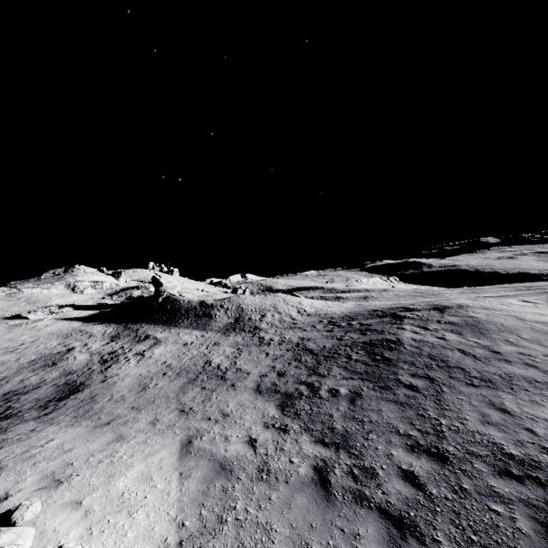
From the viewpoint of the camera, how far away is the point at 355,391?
33.1 feet

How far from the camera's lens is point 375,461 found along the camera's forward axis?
666 cm

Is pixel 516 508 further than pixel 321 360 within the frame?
No

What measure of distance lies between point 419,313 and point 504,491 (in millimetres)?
15400

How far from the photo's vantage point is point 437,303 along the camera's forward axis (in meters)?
22.8

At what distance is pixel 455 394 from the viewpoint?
9.02m

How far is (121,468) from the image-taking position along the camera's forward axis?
707 centimetres

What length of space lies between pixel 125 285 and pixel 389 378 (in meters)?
52.0

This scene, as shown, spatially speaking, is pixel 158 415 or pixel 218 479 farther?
pixel 158 415

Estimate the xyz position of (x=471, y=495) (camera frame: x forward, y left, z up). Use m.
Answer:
(5.44, -3.92, -4.39)

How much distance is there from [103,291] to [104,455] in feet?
152

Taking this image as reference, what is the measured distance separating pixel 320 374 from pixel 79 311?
3655cm

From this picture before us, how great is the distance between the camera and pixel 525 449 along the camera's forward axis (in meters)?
6.39

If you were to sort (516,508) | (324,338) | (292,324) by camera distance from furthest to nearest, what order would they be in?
(292,324)
(324,338)
(516,508)

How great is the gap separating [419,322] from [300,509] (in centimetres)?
1472

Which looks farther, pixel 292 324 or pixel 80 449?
pixel 292 324

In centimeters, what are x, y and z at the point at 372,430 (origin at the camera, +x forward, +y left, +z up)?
(780, -279, -445)

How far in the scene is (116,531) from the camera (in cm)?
536

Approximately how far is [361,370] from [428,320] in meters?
8.19

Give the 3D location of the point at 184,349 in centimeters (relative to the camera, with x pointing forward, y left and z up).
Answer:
(2056, 671, -569)

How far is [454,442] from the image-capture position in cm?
688

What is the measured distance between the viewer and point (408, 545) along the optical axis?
15.5 ft

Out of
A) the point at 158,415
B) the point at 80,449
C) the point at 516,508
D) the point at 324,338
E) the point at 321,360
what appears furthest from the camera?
the point at 324,338
